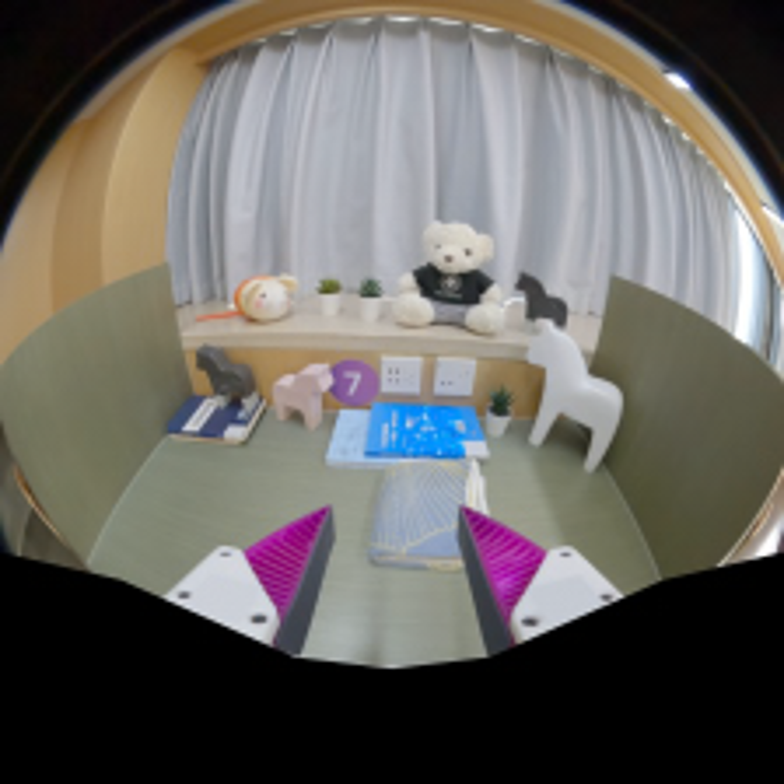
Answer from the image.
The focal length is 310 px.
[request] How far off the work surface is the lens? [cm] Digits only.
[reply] 41.3
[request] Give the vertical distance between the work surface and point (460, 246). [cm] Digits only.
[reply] 38.4
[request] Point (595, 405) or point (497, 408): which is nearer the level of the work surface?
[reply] point (497, 408)
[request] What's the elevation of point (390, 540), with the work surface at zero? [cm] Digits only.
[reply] 2.3
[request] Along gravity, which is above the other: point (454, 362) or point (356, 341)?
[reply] point (356, 341)
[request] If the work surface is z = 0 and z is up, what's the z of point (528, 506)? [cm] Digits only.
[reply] 0.0
